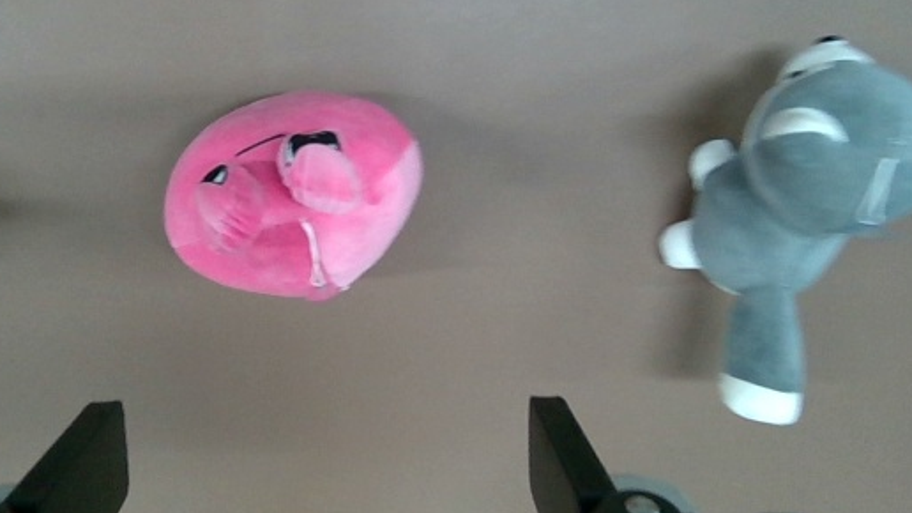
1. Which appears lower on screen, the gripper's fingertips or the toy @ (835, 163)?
The gripper's fingertips
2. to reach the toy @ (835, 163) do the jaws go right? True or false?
True
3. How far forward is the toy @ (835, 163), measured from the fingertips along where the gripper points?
~25.4 centimetres
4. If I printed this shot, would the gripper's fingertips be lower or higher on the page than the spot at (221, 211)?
Lower
